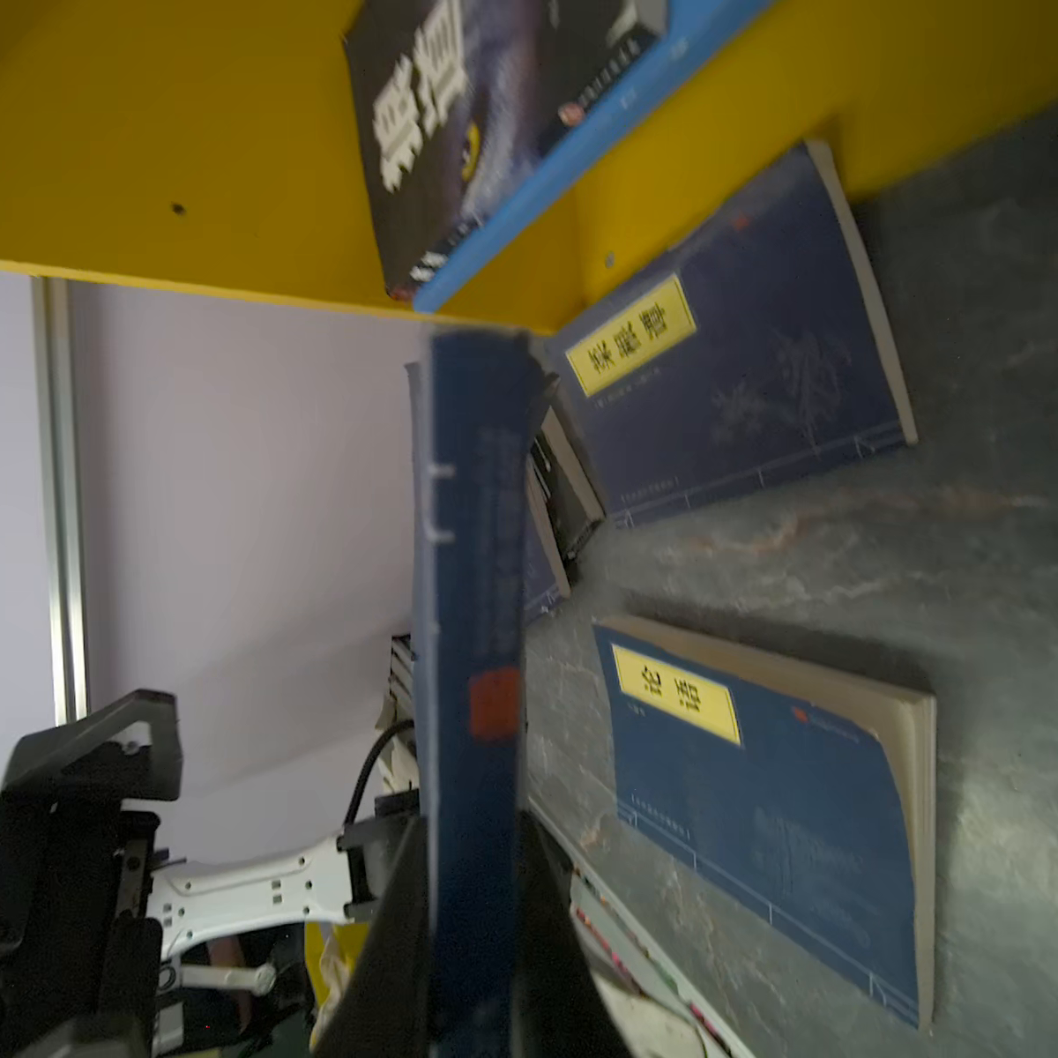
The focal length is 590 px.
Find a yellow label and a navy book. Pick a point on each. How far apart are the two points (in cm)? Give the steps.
Yellow label: at (653, 324), depth ≈ 34.1 cm
Navy book: at (730, 372), depth ≈ 30.9 cm
Gap across the image ≈ 4.4 cm
Depth gap = 34.1 − 30.9 = 3.2 cm
Distance = √(gap across the image² + depth gap²) = √(4.4² + 3.2²) = 5.4 cm
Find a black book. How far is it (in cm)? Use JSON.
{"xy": [477, 78], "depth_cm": 25.1}
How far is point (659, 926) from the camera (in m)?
0.392
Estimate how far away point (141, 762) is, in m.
0.251
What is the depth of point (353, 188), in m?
0.351
